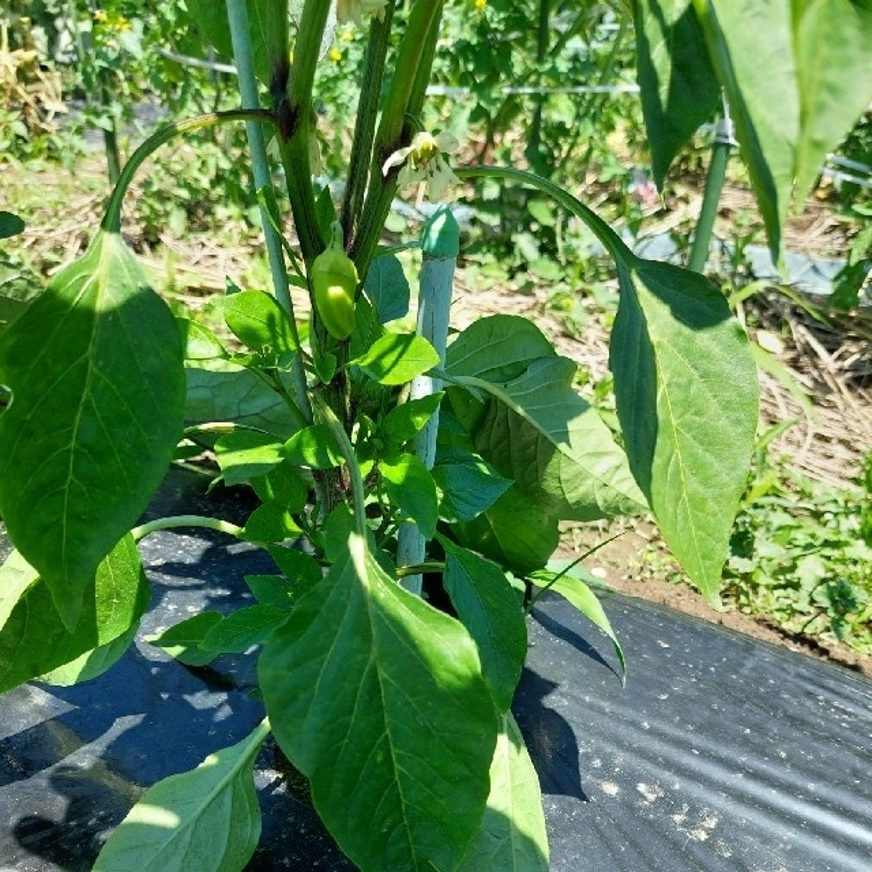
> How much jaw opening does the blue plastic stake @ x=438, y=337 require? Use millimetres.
18
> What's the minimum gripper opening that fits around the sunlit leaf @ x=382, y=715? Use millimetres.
86
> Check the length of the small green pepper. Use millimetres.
49
